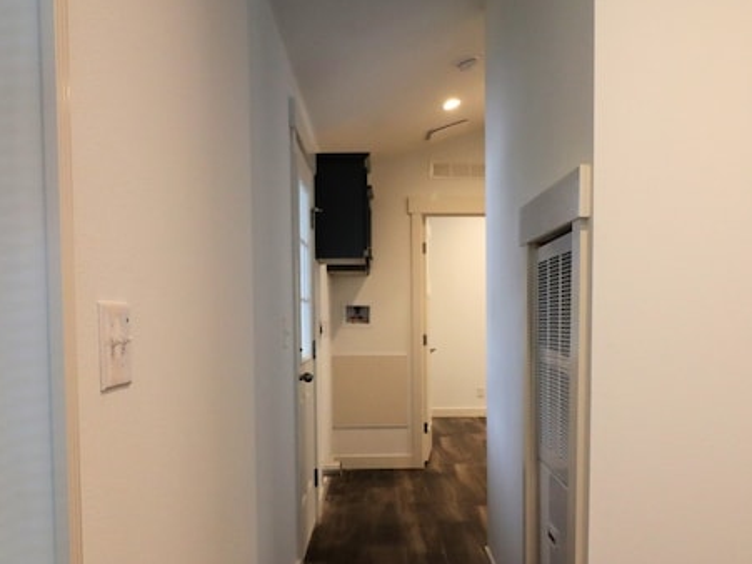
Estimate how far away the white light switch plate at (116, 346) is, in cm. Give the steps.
Endpoints: (114, 301), (115, 389)
Physical size ~ 13.8 cm
Size in the image = sqrt((115 - 114)**2 + (389 - 301)**2) = 88 px
Focal length ~ 590 px
Distance = focal length * physical size / size in the image = 590 * 13.8 / 88 = 92.5 cm
